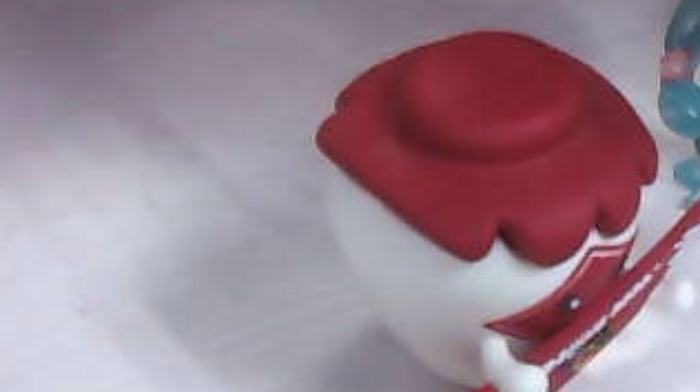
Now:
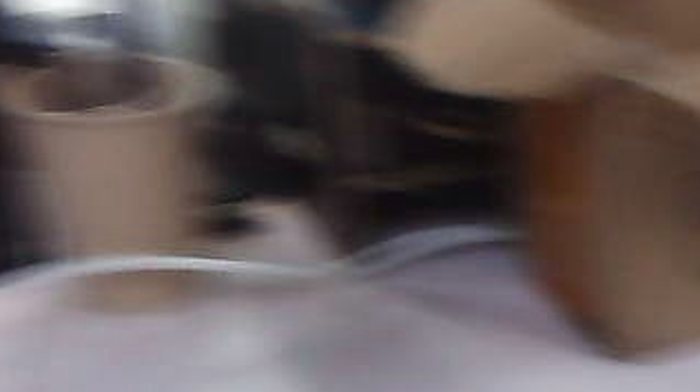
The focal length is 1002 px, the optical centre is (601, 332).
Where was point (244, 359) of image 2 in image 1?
out of view
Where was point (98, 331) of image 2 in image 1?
out of view
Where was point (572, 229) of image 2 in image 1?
out of view
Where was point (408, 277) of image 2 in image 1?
out of view
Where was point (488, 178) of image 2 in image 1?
out of view
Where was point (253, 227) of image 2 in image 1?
out of view
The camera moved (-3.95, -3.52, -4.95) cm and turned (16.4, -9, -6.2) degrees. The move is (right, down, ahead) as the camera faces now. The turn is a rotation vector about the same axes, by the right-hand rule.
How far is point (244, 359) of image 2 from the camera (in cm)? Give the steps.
Match in image 1: out of view, so can't triangulate
Estimated depth ≈ 40.9 cm
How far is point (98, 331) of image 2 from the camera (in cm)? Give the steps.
Match in image 1: out of view, so can't triangulate
Estimated depth ≈ 42.0 cm
